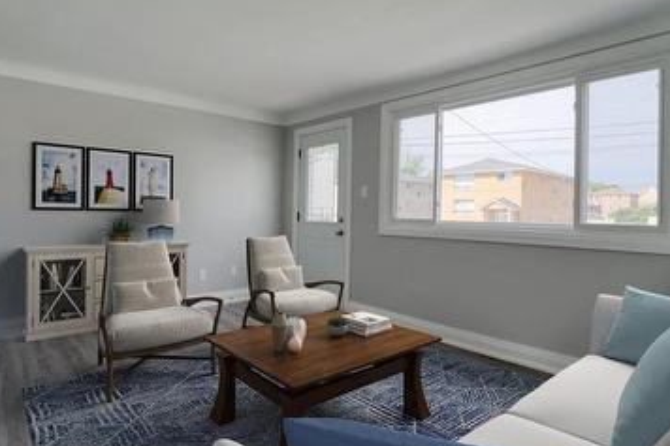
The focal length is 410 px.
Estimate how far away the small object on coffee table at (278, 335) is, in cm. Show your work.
Edges: (278, 312), (280, 353)
Real size ≈ 20.0 cm
Size in pixels = √((280 − 278)² + (353 − 312)²) = 41 px
Distance = focal length × real size ÷ size in pixels = 410 × 20.0 ÷ 41 = 200.0 cm
